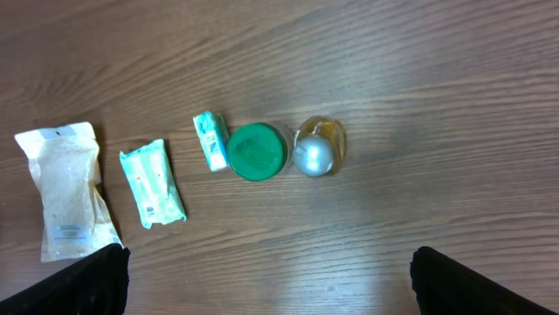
To grasp the silver cap near [313, 152], the gripper must open about three centimetres.
The distance between the camera and the silver cap near [313, 152] comes out to twenty-two centimetres.
In this image, the depth of the green-lidded jar near [260, 143] is roughly thirty-one centimetres.
